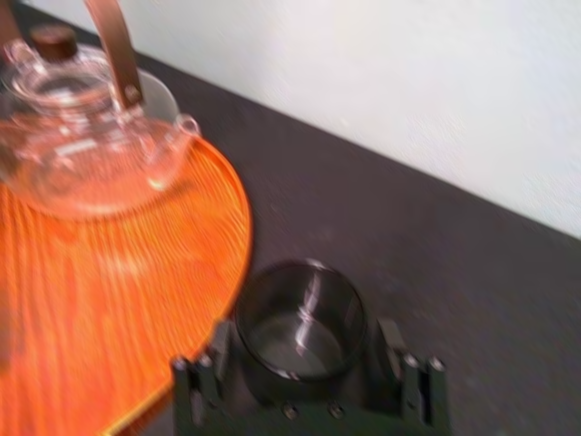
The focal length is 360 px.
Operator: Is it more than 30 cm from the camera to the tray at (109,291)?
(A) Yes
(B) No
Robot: B
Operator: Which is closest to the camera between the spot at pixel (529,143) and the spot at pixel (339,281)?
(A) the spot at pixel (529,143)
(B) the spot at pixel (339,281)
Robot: B
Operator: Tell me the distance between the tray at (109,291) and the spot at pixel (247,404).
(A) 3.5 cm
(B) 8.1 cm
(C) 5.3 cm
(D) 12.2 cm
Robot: D
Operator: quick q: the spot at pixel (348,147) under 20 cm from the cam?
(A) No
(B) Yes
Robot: A
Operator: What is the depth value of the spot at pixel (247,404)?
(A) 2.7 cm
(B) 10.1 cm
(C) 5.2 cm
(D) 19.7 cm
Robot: D
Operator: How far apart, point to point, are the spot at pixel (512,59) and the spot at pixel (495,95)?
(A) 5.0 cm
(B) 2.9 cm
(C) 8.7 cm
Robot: B
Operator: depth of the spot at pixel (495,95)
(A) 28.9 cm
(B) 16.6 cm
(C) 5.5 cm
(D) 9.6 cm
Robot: A
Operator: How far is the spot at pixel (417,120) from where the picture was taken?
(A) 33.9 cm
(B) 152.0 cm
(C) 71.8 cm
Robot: A
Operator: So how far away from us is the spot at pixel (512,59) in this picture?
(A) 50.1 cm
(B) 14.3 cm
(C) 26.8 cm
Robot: C
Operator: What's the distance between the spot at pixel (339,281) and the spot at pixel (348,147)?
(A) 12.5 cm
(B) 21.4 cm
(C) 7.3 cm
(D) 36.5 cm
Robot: B
